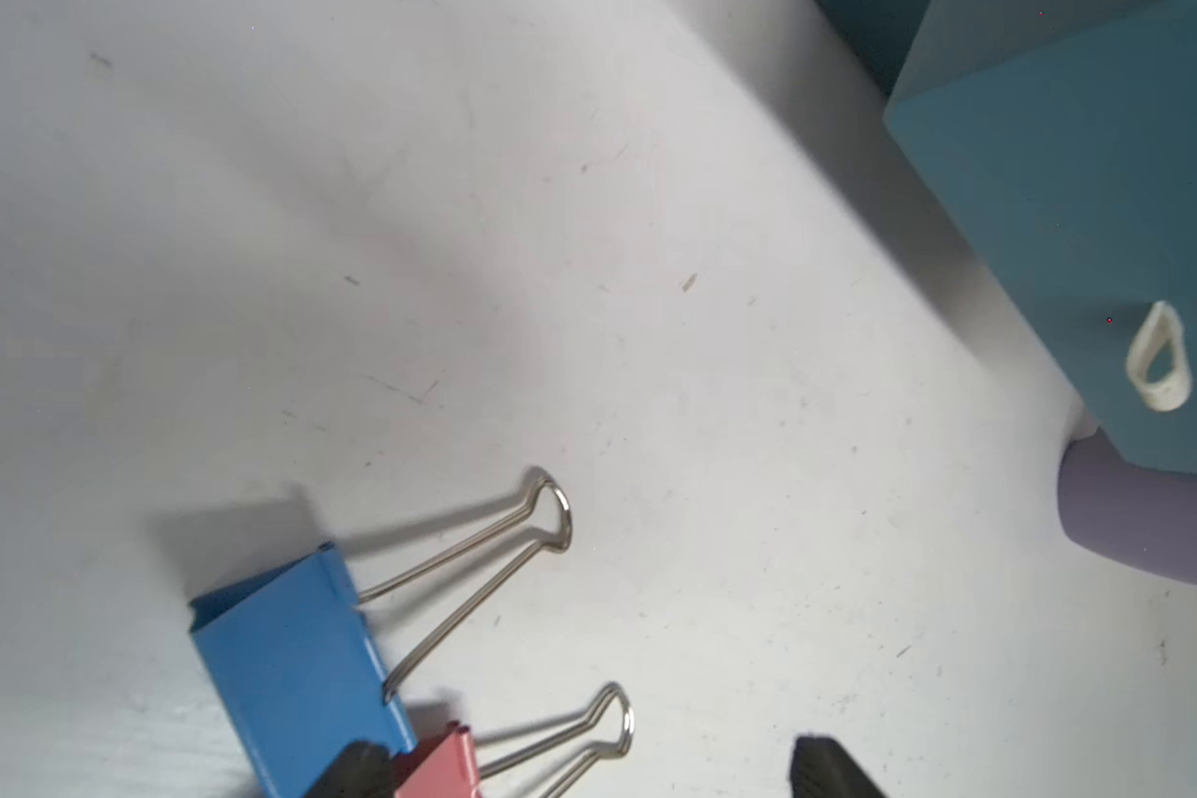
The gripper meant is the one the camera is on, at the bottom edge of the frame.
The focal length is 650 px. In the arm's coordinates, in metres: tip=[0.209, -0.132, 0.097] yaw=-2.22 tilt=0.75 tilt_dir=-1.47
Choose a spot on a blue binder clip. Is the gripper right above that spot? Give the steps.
Blue binder clip: at (308, 688)
Where the gripper would land: (402, 606)
Offset right in the image: about -0.026 m
Offset up in the image: about -0.007 m
Image right, in the arm's axes = (cos(yaw), sin(yaw)) = (cos(-2.22), sin(-2.22)) = (-0.605, -0.797)
Image up, in the arm's axes = (-sin(yaw), cos(yaw)) = (0.797, -0.605)
Move = offset right * image right + offset up * image up = -0.026 * (-0.605, -0.797) + (-0.007) * (0.797, -0.605) = (0.010, 0.025) m
New position = tip + move = (0.209, -0.132) + (0.010, 0.025) = (0.219, -0.107) m
Length of the move = sqrt(0.010^2 + 0.025^2) = 0.027 m
Lined up (within 0.02 m)? 0.027 >= 0.02, so no
